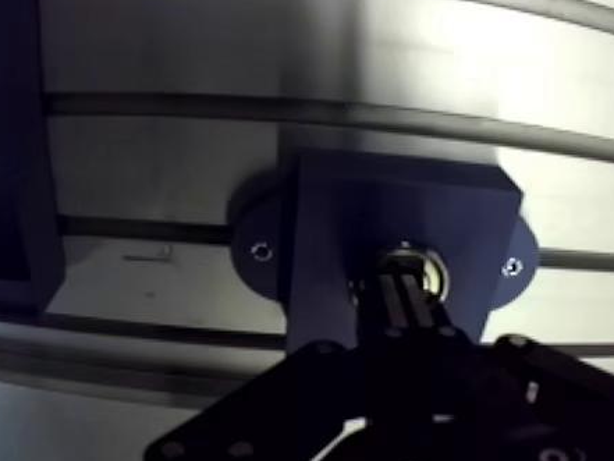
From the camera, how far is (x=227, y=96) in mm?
182

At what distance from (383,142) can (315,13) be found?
5.1 cm

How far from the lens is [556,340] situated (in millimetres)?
228

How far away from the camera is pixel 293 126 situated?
0.182 meters

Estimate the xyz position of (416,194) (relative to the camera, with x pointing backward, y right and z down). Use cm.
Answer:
(-16.8, 3.5, -1.2)

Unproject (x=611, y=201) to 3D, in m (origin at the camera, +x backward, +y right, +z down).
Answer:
(-0.194, 0.126, -0.013)

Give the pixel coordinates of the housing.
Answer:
[410, 201]

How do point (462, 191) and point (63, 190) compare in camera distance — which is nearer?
point (462, 191)

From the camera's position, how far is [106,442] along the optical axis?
0.241m

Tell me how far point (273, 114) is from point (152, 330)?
0.368ft

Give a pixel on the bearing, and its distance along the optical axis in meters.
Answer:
(433,268), 0.176 meters

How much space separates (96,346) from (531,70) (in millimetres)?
216

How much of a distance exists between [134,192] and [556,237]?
167 mm

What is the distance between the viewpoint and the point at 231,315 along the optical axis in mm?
218

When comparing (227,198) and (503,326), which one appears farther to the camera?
(503,326)

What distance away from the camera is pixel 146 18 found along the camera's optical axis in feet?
0.535

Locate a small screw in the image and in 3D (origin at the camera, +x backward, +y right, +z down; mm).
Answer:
(261,249), at (-194, -17, 7)

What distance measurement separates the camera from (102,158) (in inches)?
7.33

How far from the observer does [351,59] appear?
0.560 ft

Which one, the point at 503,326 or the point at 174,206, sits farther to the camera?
the point at 503,326
